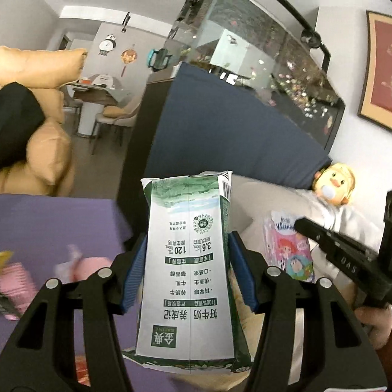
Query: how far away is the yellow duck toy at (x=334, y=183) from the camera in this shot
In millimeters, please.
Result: Approx. 770 mm
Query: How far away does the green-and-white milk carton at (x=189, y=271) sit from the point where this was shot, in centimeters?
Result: Approx. 9.9 cm
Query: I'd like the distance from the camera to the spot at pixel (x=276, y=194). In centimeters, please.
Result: Approx. 51.9 cm
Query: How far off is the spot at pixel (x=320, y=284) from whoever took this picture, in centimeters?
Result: Approx. 6.4 cm
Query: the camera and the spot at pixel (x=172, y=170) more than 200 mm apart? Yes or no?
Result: Yes
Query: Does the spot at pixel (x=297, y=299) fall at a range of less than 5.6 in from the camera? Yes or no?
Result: Yes
